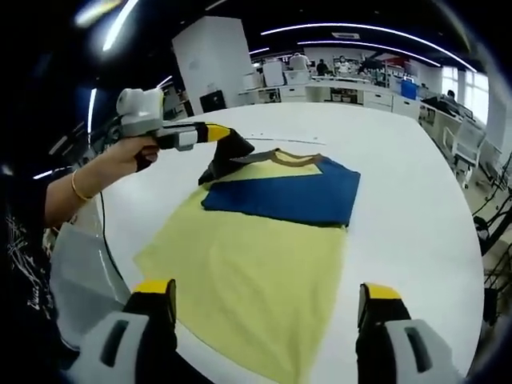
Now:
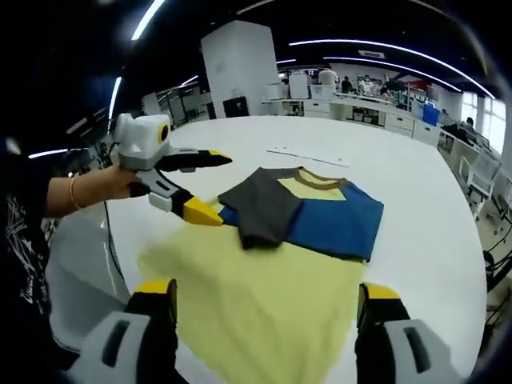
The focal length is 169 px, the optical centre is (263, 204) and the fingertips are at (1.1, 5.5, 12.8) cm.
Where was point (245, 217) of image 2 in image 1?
[228, 200]
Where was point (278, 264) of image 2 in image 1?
[262, 239]
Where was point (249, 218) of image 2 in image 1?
[232, 200]
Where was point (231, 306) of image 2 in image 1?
[224, 284]
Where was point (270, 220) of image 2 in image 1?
[251, 200]
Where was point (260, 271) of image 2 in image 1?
[247, 248]
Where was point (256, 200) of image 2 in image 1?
[236, 183]
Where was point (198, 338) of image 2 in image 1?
[198, 321]
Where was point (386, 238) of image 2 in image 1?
[365, 204]
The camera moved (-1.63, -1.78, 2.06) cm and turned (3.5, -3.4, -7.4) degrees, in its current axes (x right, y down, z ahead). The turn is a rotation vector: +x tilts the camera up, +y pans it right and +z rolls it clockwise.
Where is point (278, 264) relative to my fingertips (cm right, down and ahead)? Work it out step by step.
In image 1: (262, 239)
Lens distortion: too large to triangulate
Depth by eye ≈ 23.9 cm
Right of the camera ≈ 2.1 cm
Down from the camera ≈ 8.8 cm
Offset = (right, down, depth) - fingertips = (2.1, 8.8, 23.9) - (1.1, 5.5, 12.8) = (1.0, 3.3, 11.1) cm
Between the fingers? no
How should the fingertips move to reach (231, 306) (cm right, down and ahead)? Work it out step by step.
In image 1: (224, 284)
Lens distortion: too large to triangulate
Depth by eye ≈ 19.5 cm
Right of the camera ≈ -4.3 cm
Down from the camera ≈ 13.6 cm
Offset = (right, down, depth) - fingertips = (-4.3, 13.6, 19.5) - (1.1, 5.5, 12.8) = (-5.4, 8.1, 6.7) cm
Between the fingers? no
